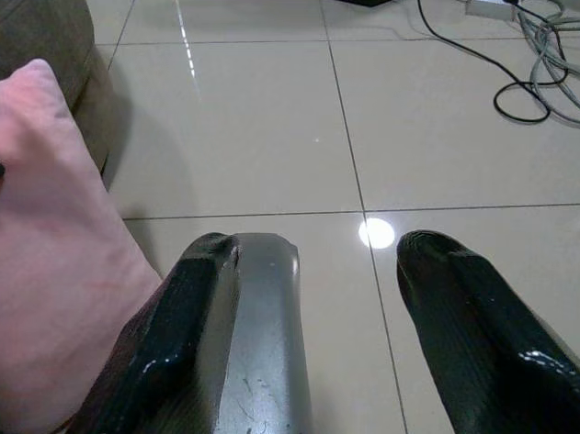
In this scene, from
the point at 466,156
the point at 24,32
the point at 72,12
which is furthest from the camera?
the point at 466,156

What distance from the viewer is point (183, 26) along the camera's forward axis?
39.66 inches

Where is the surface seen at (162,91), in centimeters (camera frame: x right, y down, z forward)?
(-29.3, -28.9, 85.4)

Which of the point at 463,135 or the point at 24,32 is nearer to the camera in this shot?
the point at 24,32

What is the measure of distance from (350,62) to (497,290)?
97.2cm

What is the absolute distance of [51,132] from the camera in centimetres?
36.8

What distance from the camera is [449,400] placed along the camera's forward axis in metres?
0.080

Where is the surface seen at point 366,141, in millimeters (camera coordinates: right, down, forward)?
(162, -160, 796)

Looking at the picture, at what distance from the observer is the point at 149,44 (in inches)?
37.34

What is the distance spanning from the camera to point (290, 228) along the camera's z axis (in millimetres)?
669

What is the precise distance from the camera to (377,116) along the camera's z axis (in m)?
0.839

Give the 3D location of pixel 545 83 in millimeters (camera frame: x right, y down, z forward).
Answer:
(622, -324, 909)

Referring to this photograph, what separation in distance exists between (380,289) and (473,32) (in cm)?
84.5

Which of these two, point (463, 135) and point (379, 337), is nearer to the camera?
point (379, 337)

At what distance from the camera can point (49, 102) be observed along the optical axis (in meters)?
0.373

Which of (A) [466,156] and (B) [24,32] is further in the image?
(A) [466,156]

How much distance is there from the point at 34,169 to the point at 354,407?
0.467 m

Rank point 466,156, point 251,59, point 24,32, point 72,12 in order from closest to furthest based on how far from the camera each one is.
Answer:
1. point 24,32
2. point 72,12
3. point 466,156
4. point 251,59

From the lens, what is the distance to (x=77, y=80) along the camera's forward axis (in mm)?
566

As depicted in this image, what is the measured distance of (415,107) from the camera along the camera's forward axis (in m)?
0.857

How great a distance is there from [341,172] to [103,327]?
496 mm

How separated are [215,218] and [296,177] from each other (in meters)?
0.179

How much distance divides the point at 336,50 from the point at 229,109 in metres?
0.354
